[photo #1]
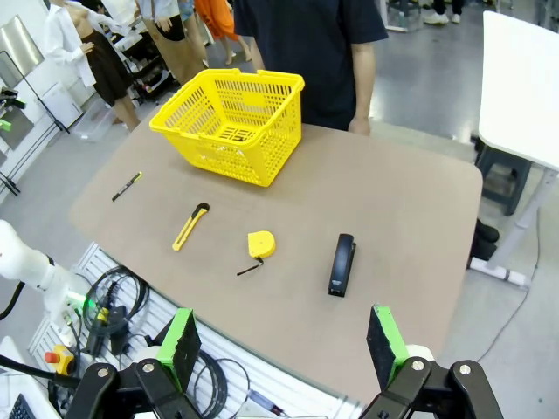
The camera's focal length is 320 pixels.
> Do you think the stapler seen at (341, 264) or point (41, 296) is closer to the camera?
the stapler seen at (341, 264)
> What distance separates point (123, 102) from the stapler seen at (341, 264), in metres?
2.41 meters
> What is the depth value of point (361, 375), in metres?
0.50 meters
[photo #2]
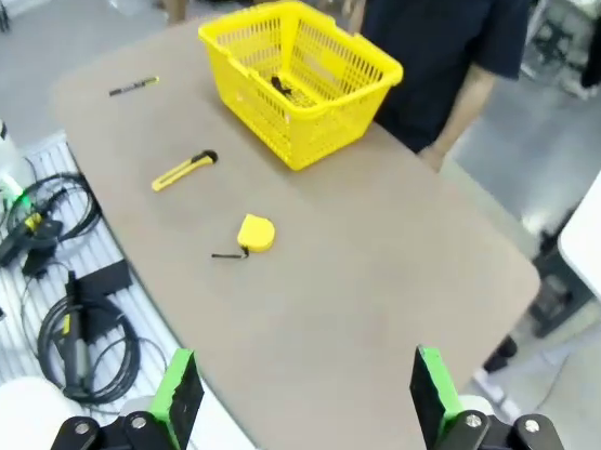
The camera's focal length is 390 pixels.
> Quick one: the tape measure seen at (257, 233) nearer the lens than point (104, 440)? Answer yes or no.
no
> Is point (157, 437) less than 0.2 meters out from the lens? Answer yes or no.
yes
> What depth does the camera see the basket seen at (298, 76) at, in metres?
0.90 meters
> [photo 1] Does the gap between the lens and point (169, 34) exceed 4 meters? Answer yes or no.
no
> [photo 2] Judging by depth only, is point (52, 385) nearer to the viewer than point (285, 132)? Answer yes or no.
yes
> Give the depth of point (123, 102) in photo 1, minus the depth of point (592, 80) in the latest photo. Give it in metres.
-0.39 meters
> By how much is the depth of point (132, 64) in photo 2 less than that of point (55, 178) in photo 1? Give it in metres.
1.86 meters
